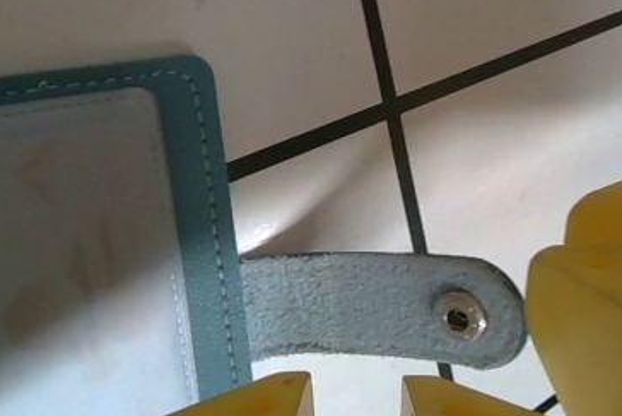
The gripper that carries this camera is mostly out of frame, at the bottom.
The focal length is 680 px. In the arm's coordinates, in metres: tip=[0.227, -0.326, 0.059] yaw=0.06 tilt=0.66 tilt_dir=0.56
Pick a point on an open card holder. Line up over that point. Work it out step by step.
Open card holder: pixel (207, 242)
Spot straight below the gripper: (229, 309)
Gap right in the image: about -0.004 m
Gap up in the image: about 0.013 m
Image right, in the arm's axes = (cos(yaw), sin(yaw)) = (cos(0.06), sin(0.06)) = (0.998, 0.060)
Image up, in the arm's axes = (-sin(yaw), cos(yaw)) = (-0.060, 0.998)
Move = gap right * image right + gap up * image up = -0.004 * (0.998, 0.060) + 0.013 * (-0.060, 0.998) = (-0.005, 0.013) m
New position = tip + move = (0.227, -0.326) + (-0.005, 0.013) = (0.222, -0.313) m
Length of the move = sqrt((-0.005)^2 + 0.013^2) = 0.014 m
Already lined up (within 0.02 m)? 0.014 < 0.02, so yes
